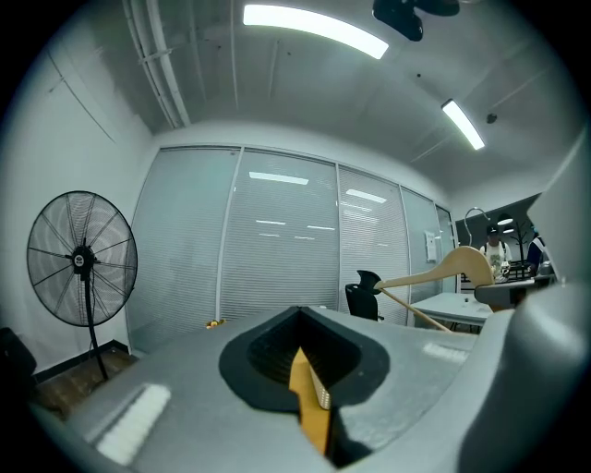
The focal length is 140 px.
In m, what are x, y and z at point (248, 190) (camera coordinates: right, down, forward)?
(-0.449, -0.442, 1.227)

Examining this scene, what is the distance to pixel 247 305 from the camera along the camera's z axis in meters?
1.049

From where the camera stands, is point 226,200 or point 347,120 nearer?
point 226,200

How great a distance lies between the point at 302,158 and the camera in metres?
1.419

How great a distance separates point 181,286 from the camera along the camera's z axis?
0.948m

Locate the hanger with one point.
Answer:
(441, 272)

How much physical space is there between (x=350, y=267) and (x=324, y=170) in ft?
3.520

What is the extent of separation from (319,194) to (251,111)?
1476mm

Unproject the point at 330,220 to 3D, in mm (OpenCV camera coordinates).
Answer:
(324, -175, 1344)

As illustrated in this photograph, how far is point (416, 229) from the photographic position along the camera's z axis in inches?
64.95

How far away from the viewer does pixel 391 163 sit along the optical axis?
1783mm

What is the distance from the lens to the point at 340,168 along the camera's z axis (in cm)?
150.4

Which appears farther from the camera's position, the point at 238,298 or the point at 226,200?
the point at 226,200

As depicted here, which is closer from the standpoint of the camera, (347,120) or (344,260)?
(344,260)

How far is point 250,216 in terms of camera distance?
1189 mm

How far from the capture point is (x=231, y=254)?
109.7 centimetres

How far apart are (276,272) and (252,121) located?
5.884 feet

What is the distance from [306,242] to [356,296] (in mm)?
612
